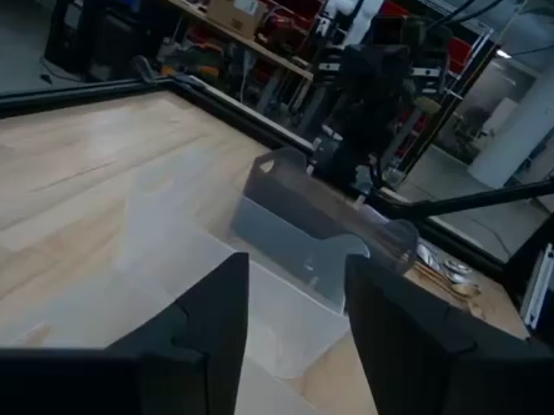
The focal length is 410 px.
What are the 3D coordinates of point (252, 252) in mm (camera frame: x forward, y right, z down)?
(419, -25, 46)

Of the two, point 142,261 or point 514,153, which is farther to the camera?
point 514,153

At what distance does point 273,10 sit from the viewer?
272.1cm

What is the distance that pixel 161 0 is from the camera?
2773mm

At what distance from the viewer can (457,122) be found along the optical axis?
4653 millimetres

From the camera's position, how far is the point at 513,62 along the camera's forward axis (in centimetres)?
433.4

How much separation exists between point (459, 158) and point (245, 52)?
9.783 feet

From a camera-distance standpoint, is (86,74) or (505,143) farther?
(505,143)

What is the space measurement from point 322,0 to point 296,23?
0.736 meters

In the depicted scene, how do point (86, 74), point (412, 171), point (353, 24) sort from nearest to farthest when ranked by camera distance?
1. point (353, 24)
2. point (86, 74)
3. point (412, 171)

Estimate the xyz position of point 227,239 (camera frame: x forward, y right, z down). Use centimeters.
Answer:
(42.4, -5.2, 3.4)

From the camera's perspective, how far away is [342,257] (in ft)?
1.252

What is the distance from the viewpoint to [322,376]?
0.325 meters

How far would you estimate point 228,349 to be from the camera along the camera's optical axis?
0.076 m

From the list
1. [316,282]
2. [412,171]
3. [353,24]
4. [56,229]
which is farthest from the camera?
[412,171]

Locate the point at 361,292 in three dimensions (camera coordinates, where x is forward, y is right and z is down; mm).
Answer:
(92, 19, 19)

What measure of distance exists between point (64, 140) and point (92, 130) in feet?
0.182

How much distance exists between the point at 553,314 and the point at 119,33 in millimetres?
2762

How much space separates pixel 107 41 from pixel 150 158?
2578 mm

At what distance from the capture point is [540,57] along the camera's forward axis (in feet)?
14.610

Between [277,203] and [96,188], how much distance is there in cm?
18.1

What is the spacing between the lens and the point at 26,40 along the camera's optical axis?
2881mm

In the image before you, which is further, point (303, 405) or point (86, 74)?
point (86, 74)
